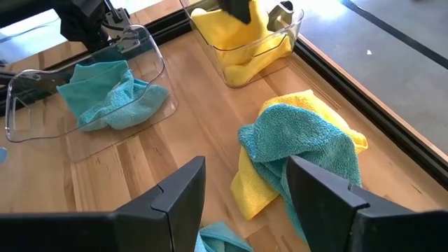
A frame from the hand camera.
Horizontal centring requires the teal towel located at (110,99) to move toward the right.
Since the teal towel located at (110,99) won't move, the bright yellow microfiber towel located at (254,192) must go to the left in the image to meet it.
The bright yellow microfiber towel located at (254,192) is the target; the vertical direction the teal towel located at (110,99) needs to travel in the image is down.
